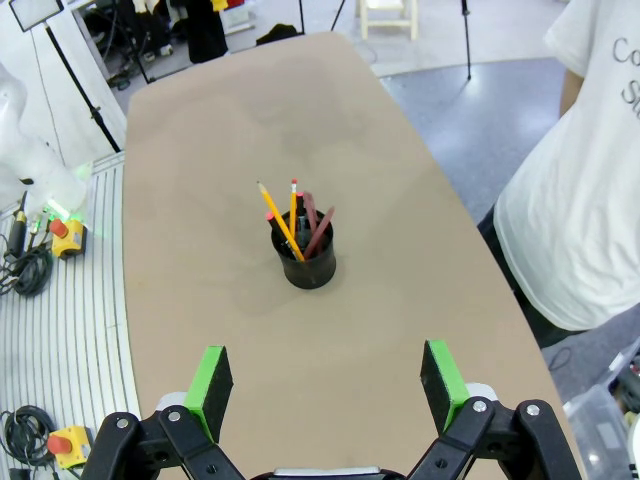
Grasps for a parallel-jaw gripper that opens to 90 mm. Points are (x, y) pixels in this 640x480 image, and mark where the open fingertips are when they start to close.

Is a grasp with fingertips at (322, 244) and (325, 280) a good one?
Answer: Yes

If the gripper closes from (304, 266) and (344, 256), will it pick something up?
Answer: No

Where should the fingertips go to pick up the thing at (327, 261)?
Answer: [[277, 266], [338, 259]]

